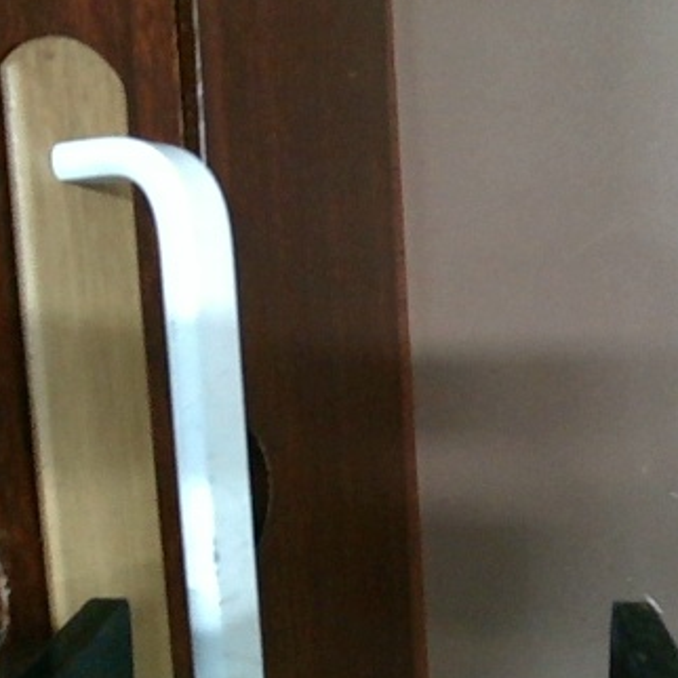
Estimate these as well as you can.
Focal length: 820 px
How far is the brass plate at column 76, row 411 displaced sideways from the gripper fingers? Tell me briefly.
Around 51 millimeters left.
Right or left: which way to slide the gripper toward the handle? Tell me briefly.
The handle? left.
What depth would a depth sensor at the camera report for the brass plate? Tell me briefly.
146 millimeters from the camera.
